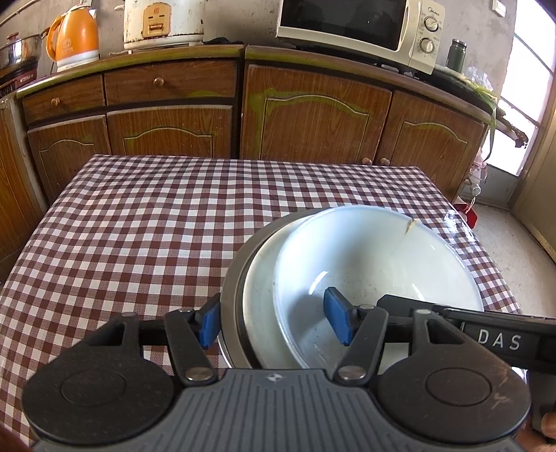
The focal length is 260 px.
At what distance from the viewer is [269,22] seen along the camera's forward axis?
2.489 feet

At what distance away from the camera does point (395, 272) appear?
0.17m

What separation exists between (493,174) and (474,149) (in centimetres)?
129.3

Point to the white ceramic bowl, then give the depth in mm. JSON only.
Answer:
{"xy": [375, 257], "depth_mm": 169}

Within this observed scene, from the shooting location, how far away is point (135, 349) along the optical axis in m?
0.07

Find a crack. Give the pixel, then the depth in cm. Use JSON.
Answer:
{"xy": [408, 227], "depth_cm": 15.9}

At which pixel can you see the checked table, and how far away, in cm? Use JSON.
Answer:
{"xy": [146, 222], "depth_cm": 38.0}

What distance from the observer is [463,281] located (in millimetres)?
142

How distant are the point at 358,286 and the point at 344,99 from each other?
561 mm

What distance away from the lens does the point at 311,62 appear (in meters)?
0.49

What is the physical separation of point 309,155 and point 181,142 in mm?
351

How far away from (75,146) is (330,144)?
77.2 centimetres

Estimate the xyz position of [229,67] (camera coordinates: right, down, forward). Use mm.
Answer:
(-111, -401, 515)

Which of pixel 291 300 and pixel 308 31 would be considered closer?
pixel 291 300

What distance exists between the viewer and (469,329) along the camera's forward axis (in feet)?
0.33

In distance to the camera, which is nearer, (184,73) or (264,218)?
(264,218)

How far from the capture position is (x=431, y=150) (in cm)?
65.4

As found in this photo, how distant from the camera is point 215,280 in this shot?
12.71 inches

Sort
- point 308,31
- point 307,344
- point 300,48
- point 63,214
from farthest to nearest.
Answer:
point 300,48
point 308,31
point 63,214
point 307,344

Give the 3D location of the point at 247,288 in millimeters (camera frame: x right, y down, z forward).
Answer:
(-13, 24, 116)
